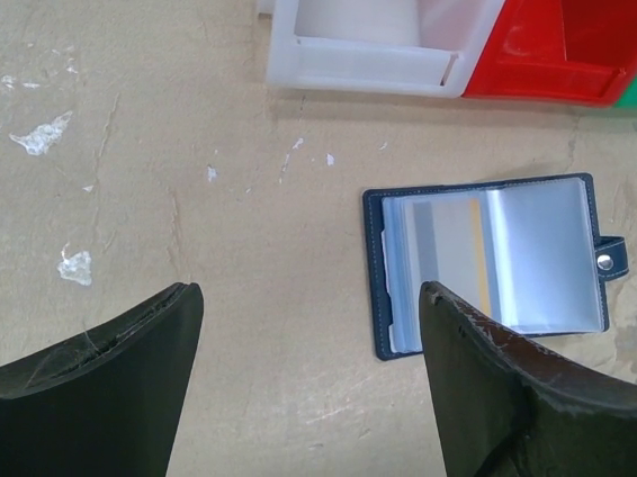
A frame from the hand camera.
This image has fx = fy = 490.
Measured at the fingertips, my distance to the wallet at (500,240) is 20.1cm.
